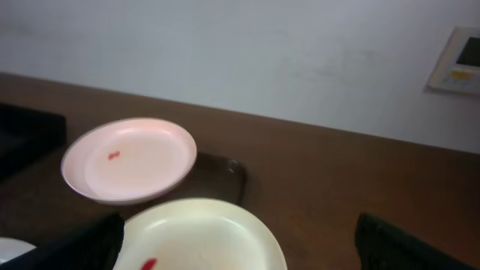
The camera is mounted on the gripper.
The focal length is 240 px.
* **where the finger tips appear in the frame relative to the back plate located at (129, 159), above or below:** below
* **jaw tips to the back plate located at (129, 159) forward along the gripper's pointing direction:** 26.4 cm
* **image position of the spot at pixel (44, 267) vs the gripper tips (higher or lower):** lower
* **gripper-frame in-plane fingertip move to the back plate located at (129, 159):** left 17.6 cm / down 12.7 cm
